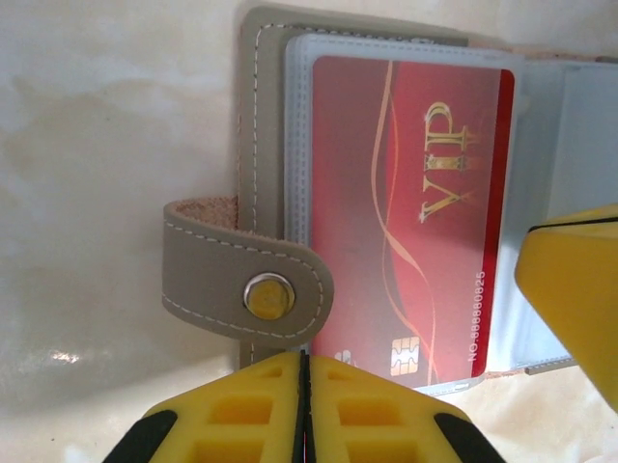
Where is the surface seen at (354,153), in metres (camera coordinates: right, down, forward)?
(0.012, -0.019, 0.089)

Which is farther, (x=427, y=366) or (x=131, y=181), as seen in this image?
(x=427, y=366)

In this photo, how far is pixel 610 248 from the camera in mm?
71

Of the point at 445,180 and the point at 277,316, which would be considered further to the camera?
the point at 445,180

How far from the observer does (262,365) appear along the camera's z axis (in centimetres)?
8.2

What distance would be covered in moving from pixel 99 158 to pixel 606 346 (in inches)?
4.30

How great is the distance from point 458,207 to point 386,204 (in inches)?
0.82

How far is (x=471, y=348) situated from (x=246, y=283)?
0.240 ft

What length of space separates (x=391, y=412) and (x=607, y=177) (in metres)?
0.10

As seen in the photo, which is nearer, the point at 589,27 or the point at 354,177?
the point at 354,177

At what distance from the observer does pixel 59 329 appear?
8.6 cm

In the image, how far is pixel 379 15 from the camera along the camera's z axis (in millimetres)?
92

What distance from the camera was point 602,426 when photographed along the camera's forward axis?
0.514ft

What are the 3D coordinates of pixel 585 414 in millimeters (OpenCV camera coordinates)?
(114, 72, 151)

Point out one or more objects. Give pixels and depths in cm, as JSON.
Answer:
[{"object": "snap strap", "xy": [242, 280], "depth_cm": 7.3}, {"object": "red credit card", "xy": [386, 193], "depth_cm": 9.3}]

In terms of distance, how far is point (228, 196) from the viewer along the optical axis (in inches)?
3.57

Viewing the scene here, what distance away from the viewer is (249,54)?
0.09 m

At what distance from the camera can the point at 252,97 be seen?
87 mm
